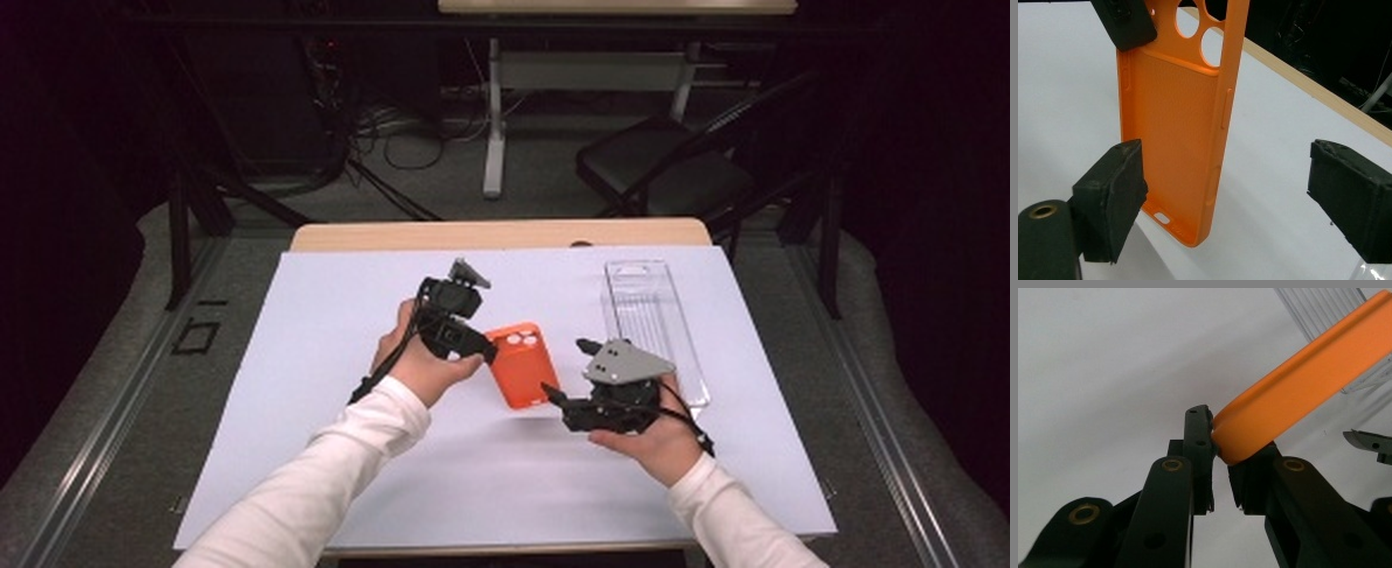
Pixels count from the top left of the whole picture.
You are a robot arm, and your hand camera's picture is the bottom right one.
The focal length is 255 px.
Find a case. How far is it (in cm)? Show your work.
Position in the image: (1317, 374)
Edge pixels: (1303, 349), (1335, 392)
Span in pixels = sqrt((1335 - 1303)**2 + (392 - 349)**2) = 54 px
Actual span ~ 1.9 cm
Distance = focal length * actual span / span in pixels = 255 * 1.9 / 54 = 9.0 cm
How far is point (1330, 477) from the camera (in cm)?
26.3
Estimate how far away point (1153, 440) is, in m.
0.227
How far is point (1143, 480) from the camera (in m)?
0.220
